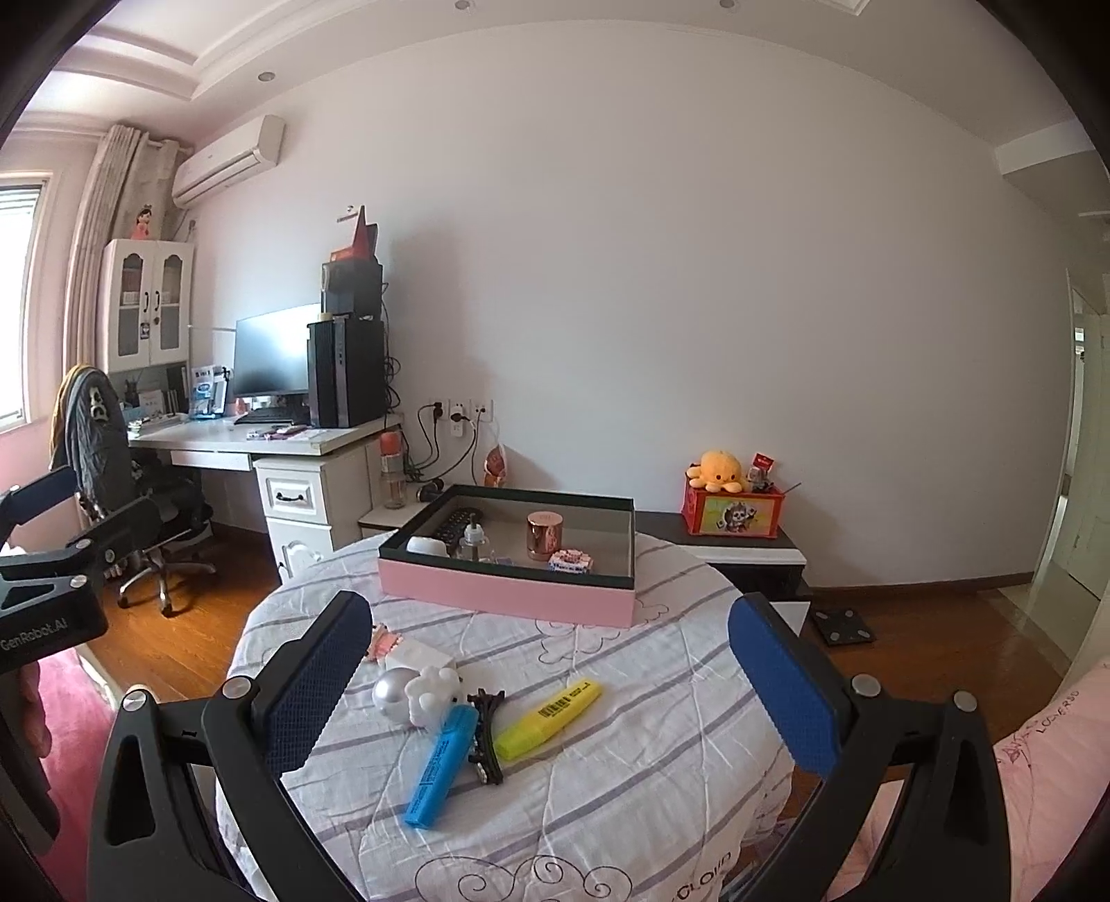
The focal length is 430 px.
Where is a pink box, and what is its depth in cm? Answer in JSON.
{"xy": [599, 527], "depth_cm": 63.7}
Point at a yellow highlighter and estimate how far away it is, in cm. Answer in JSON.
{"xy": [560, 709], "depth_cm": 29.1}
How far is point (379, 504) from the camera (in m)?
1.447
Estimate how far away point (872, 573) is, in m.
1.526
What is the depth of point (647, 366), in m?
1.458
